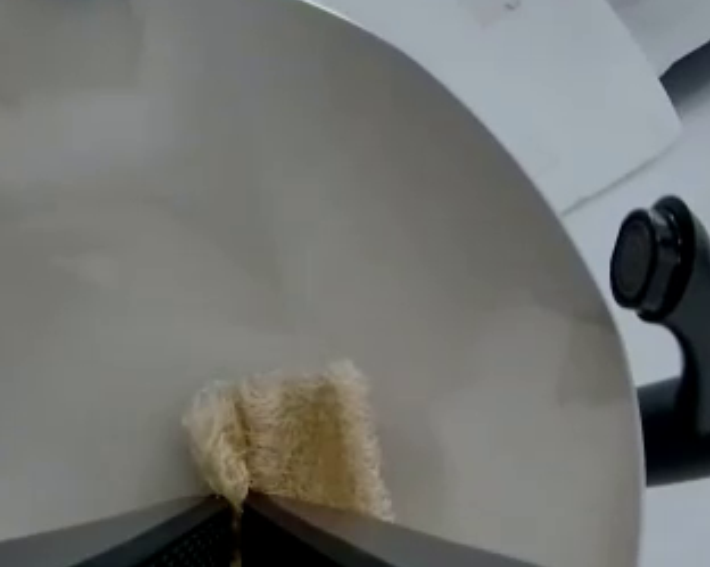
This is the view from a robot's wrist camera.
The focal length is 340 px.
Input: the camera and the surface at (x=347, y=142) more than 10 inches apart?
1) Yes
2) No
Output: 2) No
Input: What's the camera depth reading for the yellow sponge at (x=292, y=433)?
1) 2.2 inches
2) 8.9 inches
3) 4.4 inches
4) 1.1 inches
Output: 3) 4.4 inches
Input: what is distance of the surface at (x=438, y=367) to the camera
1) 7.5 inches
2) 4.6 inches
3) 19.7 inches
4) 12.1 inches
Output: 2) 4.6 inches
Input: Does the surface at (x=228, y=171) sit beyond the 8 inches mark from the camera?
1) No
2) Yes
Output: 1) No
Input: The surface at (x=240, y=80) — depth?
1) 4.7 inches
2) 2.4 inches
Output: 1) 4.7 inches
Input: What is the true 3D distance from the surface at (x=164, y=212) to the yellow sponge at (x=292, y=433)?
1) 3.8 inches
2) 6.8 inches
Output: 1) 3.8 inches
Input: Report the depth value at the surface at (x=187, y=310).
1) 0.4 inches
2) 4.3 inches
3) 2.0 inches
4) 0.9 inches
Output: 2) 4.3 inches
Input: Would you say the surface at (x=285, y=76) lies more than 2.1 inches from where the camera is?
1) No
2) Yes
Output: 2) Yes
